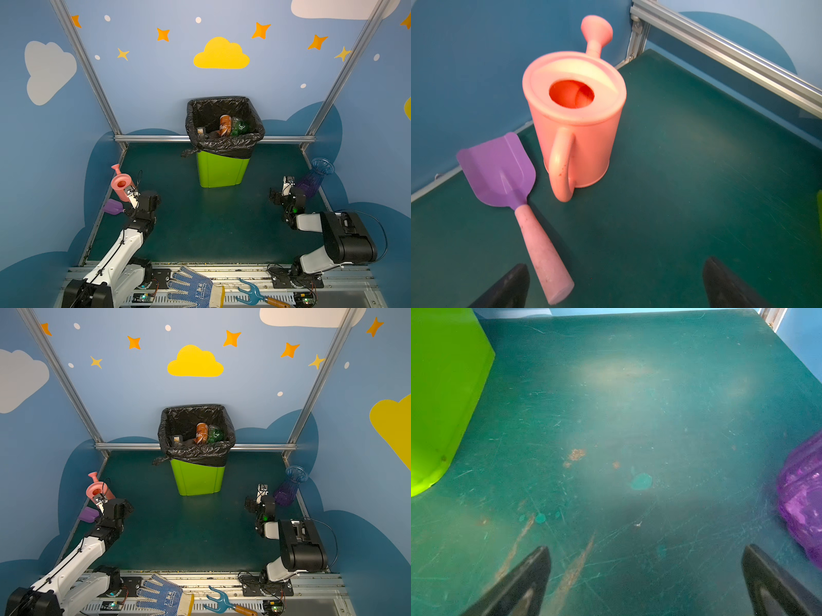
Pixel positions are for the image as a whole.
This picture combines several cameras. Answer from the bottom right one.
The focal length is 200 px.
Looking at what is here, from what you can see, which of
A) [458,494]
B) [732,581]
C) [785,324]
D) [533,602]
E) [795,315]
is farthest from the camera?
[785,324]

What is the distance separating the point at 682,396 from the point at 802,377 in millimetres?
161

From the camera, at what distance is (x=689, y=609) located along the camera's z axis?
13.1 cm

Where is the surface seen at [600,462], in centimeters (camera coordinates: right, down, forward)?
(-1.4, -0.1, 19.4)

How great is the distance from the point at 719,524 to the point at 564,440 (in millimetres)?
160

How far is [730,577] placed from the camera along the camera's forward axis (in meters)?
0.135

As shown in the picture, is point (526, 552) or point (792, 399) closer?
point (526, 552)

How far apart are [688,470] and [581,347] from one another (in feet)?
0.792

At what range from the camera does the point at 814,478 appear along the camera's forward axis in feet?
0.354

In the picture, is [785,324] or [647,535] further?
[785,324]

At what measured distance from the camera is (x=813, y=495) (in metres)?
0.108

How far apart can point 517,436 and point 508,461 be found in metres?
0.029

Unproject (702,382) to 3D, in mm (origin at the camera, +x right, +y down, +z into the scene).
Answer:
(109, -95, 235)

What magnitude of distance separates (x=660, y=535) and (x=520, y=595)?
9.6 cm

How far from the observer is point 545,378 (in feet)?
0.880

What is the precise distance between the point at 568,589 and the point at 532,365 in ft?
0.861

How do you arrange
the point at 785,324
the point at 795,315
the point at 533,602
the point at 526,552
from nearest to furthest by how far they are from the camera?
the point at 533,602, the point at 526,552, the point at 795,315, the point at 785,324

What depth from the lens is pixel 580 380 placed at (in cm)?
26.0

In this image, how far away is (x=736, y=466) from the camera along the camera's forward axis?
173 mm

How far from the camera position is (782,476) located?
0.139m

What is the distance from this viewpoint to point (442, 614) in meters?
0.152

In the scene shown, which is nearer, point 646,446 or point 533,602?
point 533,602

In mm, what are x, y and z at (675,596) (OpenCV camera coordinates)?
(40, 81, 136)
